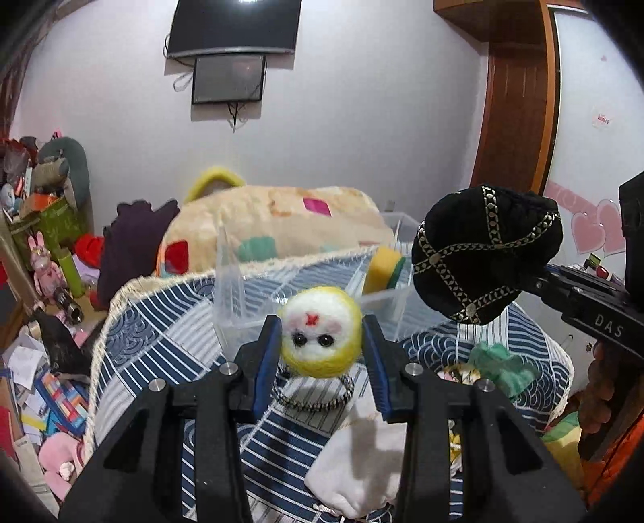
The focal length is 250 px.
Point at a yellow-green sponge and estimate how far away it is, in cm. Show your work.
Location: (382, 267)
Edges: (368, 268), (397, 278)
Apparent span = sqrt((397 - 368)^2 + (278 - 268)^2) = 31 px
Actual span: about 3.1 cm
Depth = focal length * actual span / apparent span = 250 * 3.1 / 31 = 25.0 cm
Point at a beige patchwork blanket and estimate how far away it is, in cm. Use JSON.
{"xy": [273, 225], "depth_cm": 64.8}
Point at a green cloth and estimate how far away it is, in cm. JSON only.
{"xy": [502, 366], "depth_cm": 17.0}
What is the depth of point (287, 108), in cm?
125.6
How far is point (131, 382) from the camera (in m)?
0.161
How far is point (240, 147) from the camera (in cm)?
129.1
